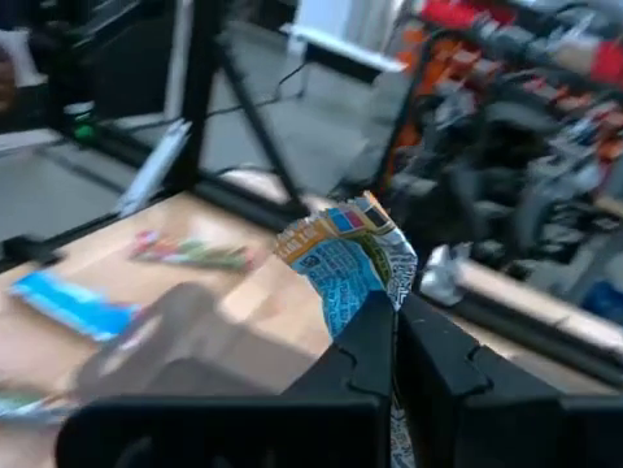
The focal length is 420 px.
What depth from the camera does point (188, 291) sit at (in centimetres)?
37.0

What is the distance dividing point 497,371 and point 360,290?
5.3cm

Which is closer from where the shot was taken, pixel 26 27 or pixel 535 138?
pixel 535 138

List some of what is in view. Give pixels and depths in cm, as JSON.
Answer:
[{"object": "wrapper", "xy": [343, 271], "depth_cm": 11.2}]

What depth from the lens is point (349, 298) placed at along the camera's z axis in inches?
4.45

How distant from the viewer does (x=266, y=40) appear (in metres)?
5.111

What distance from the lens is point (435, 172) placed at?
37.3cm

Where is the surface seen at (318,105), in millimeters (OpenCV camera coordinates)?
(84, -1296, 4289)

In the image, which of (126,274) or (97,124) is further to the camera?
(97,124)

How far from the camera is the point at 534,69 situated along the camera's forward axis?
71.65 inches

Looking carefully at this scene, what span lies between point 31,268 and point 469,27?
229.7 cm

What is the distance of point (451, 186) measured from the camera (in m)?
0.336

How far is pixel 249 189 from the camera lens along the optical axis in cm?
70.0

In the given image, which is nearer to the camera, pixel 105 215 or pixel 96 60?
pixel 105 215

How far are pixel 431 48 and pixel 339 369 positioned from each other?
246.7 centimetres

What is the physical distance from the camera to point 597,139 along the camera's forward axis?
5.725ft

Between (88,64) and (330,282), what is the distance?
745 mm

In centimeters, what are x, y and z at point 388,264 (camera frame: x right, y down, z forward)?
(2.0, 0.8, 10.8)
